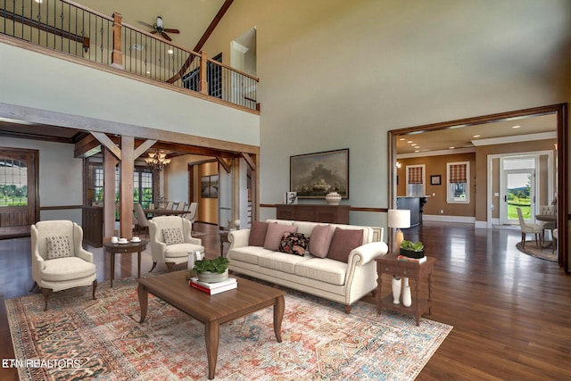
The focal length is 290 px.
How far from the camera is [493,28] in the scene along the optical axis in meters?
4.45

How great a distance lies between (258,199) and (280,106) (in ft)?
8.42

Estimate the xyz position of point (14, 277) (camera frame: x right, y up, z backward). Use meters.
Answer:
(-3.93, -1.26, -4.21)

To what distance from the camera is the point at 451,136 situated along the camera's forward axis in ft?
28.7

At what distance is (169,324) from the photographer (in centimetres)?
272

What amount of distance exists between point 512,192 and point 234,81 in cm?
967

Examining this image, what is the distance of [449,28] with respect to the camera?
4844mm

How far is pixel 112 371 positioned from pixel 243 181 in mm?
7214

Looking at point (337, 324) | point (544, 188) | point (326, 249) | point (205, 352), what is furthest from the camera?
point (544, 188)

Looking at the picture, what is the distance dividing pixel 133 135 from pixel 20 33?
18.4 ft

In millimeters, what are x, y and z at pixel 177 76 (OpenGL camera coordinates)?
(-3492, 3709, -9422)

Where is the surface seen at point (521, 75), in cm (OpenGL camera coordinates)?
(348, 170, -428)

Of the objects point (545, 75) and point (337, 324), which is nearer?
point (337, 324)

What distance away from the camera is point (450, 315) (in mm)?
2924

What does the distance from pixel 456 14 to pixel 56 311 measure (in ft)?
22.5

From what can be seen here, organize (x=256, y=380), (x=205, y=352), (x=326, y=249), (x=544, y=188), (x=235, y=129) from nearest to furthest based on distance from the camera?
(x=256, y=380) < (x=205, y=352) < (x=326, y=249) < (x=235, y=129) < (x=544, y=188)

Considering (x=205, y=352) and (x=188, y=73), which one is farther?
(x=188, y=73)

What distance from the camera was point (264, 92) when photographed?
26.0 ft

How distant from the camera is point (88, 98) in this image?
16.5 ft

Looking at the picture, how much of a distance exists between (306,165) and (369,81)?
2.26m

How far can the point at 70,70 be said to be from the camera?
485 cm

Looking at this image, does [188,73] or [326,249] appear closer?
[326,249]

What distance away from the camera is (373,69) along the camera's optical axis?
5.75 meters
